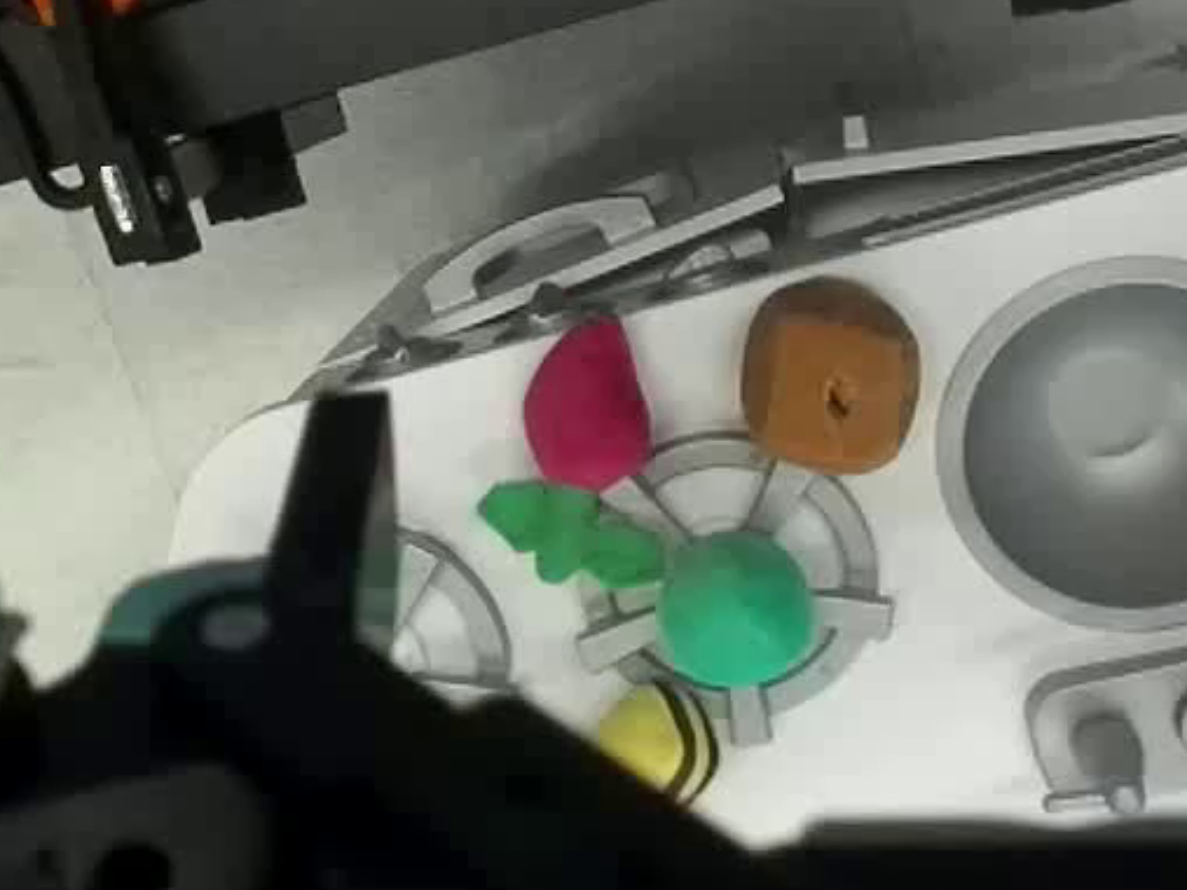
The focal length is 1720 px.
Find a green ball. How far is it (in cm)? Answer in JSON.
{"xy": [733, 612], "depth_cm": 70.6}
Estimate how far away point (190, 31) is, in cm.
49.6
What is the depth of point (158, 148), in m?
0.492
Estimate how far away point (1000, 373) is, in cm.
73.7
